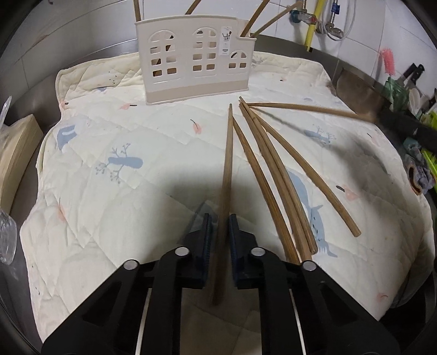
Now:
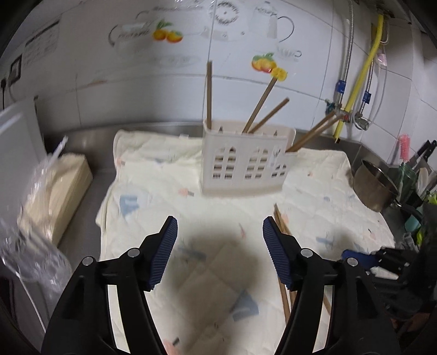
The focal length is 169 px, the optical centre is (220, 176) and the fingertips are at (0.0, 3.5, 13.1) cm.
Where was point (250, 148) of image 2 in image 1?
[190, 31]
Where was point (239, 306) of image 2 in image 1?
[194, 227]
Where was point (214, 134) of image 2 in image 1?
[142, 22]
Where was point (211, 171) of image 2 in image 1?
[149, 70]
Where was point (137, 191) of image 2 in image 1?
[76, 120]
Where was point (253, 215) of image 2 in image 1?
[211, 111]
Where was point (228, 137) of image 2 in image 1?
[159, 21]
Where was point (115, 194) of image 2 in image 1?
[54, 131]
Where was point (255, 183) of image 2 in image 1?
[209, 76]
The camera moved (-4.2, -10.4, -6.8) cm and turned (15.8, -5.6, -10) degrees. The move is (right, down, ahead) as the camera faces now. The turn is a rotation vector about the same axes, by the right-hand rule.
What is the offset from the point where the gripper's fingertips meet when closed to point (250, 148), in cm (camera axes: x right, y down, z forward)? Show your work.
Same point in image 1: (190, 31)
Lens distortion: too large to triangulate
Depth by eye ≈ 28.5 cm
Right of the camera = (x - centre x) * depth / focal length = (250 - 220) * 28.5 / 169 = 5.1 cm
Down from the camera = (y - centre y) * depth / focal length = (148 - 176) * 28.5 / 169 = -4.7 cm
From the fingertips = (right, down, depth) - fingertips = (5.1, -4.7, 28.5) - (0.0, 3.5, 13.1) = (5.1, -8.2, 15.4) cm
Between the fingers? no
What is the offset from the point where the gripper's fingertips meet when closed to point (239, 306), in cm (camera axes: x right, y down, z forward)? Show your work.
Same point in image 1: (194, 227)
Lens distortion: too large to triangulate
Depth by eye ≈ 17.7 cm
Right of the camera ≈ 2.6 cm
Down from the camera ≈ 17.6 cm
From the fingertips = (right, down, depth) - fingertips = (2.6, 17.6, 17.7) - (0.0, 3.5, 13.1) = (2.6, 14.1, 4.6) cm
Between the fingers? no
